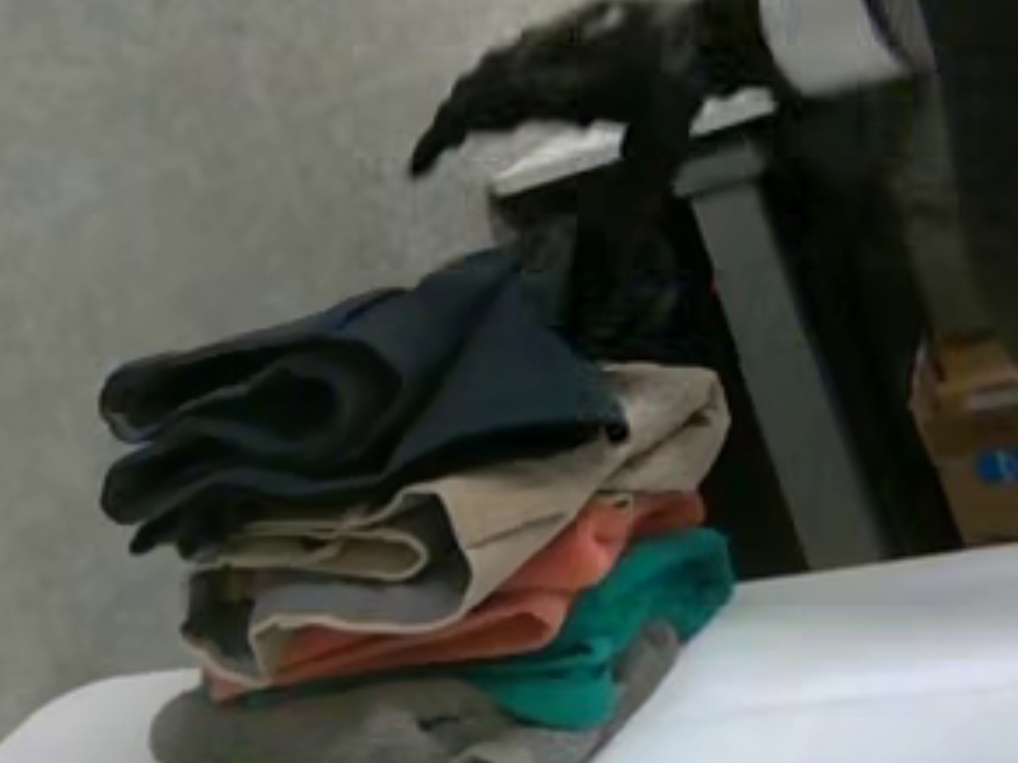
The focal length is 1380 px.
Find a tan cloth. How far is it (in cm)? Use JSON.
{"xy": [488, 519], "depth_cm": 54.9}
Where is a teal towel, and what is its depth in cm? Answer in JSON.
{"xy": [676, 579], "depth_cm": 65.4}
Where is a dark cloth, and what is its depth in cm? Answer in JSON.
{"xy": [348, 404], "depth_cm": 56.8}
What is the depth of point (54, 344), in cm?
103.2
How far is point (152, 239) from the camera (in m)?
1.165
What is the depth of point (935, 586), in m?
0.641
